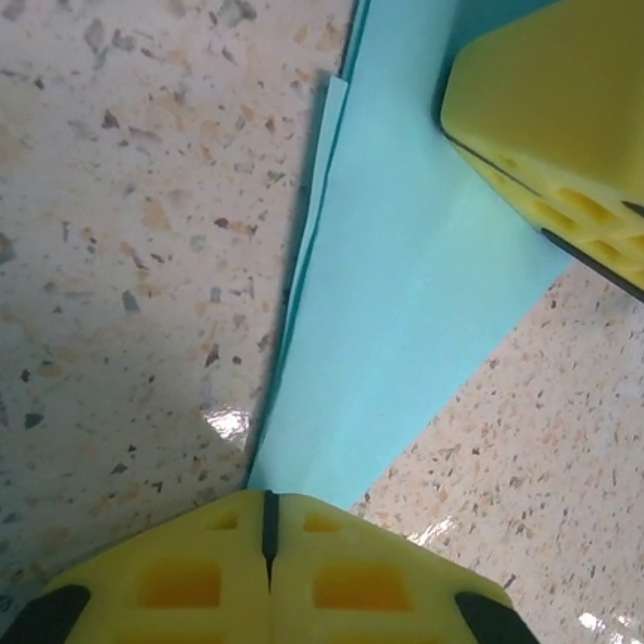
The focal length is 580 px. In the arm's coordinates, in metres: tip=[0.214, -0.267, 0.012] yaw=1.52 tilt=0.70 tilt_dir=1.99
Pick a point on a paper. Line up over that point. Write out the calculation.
Paper: pixel (421, 269)
Going straight down, the gripper lands at: (258, 516)
Error right in the picture ≈ 0.036 m
Error up in the picture ≈ 0.039 m
Picture right, in the arm's axes = (cos(yaw), sin(yaw)) = (cos(1.52), sin(1.52)) = (0.051, 0.999)
Picture up, in the arm's axes = (-sin(yaw), cos(yaw)) = (-0.999, 0.051)
Move = error right * picture right + error up * picture up = 0.036 * (0.051, 0.999) + 0.039 * (-0.999, 0.051) = (-0.037, 0.038) m
New position = tip + move = (0.214, -0.267) + (-0.037, 0.038) = (0.177, -0.229) m
Length of the move = sqrt((-0.037)^2 + 0.038^2) = 0.053 m
Lined up before moving (within 0.02 m)? 0.053 >= 0.02, so no
